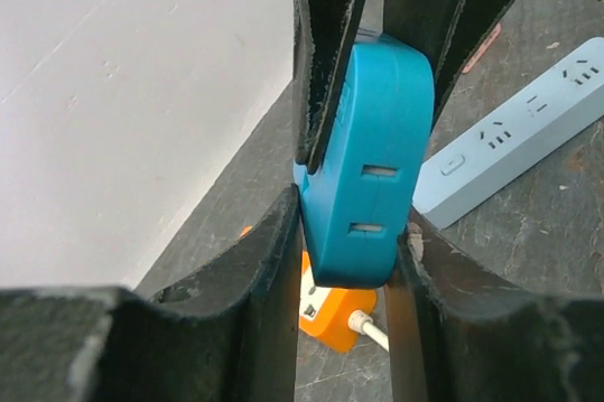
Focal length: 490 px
If the robot turned its wrist camera as little as possible so that the white power strip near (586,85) just slipped out of view, would it turn right or left?
left

If a tag for the gripper must sit beside it facing the white power strip, should it go on the gripper's left or right side?
right

